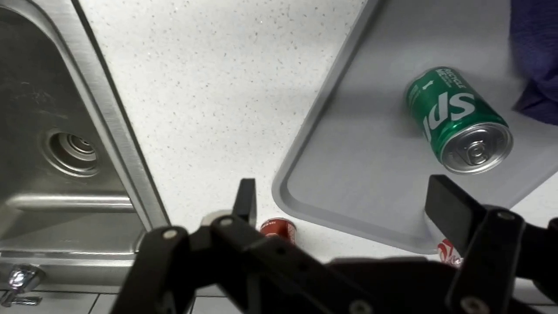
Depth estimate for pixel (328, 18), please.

30.3 cm

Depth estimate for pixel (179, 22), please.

31.4 cm

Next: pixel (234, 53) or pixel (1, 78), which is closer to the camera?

Pixel (234, 53)

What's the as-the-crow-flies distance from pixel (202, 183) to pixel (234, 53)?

19.7 cm

